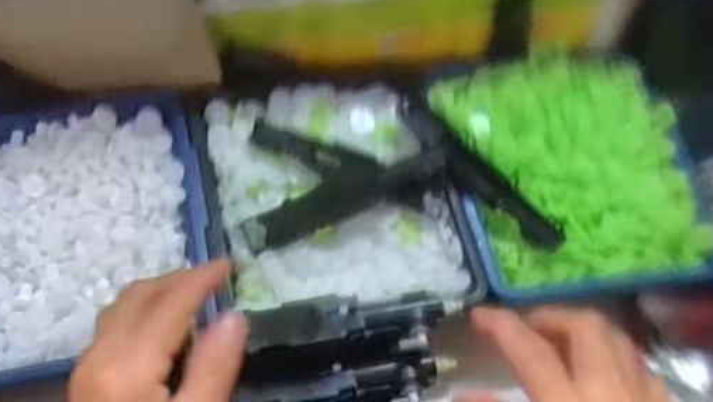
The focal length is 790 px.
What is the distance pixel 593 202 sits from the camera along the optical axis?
0.472 m

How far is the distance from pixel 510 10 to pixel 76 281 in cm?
30.2

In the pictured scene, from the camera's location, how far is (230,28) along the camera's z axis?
17.91 inches

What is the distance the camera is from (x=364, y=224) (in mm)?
445

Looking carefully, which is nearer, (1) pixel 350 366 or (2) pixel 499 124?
(1) pixel 350 366

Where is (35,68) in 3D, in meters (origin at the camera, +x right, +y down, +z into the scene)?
(-0.189, -0.078, 0.459)

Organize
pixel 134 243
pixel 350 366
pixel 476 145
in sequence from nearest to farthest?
1. pixel 350 366
2. pixel 134 243
3. pixel 476 145

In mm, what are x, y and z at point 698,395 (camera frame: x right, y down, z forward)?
(195, 111, 461)

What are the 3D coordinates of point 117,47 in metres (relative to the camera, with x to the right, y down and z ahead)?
(-0.147, -0.095, 0.483)

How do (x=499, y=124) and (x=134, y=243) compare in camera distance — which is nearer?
(x=134, y=243)

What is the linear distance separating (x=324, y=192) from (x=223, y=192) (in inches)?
2.32

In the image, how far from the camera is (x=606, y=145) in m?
0.485

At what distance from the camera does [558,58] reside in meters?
0.521

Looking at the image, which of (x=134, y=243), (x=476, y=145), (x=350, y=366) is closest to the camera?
(x=350, y=366)

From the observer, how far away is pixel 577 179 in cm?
47.7

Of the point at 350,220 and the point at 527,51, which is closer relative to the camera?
the point at 350,220

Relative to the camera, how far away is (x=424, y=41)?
19.90 inches

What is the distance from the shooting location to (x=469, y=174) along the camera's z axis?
0.464 m

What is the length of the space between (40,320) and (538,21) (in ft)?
1.130

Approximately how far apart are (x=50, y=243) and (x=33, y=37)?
5.11 inches

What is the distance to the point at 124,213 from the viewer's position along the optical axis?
437 millimetres

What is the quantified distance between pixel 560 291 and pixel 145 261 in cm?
23.0

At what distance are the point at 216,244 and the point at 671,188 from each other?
0.267 m
